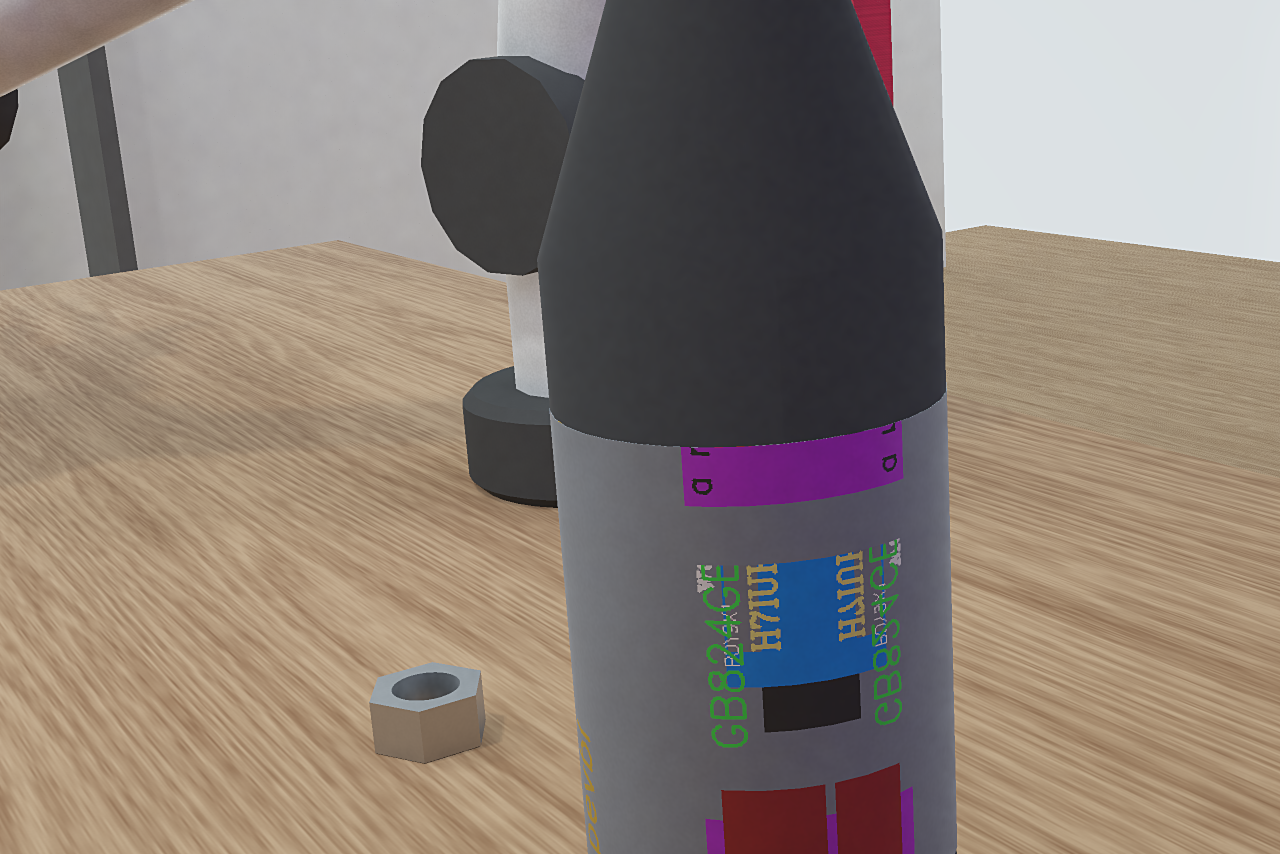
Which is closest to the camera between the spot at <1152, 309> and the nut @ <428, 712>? nut @ <428, 712>
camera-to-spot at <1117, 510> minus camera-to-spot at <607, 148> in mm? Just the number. 311
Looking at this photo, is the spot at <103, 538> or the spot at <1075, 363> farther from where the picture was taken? spot at <1075, 363>
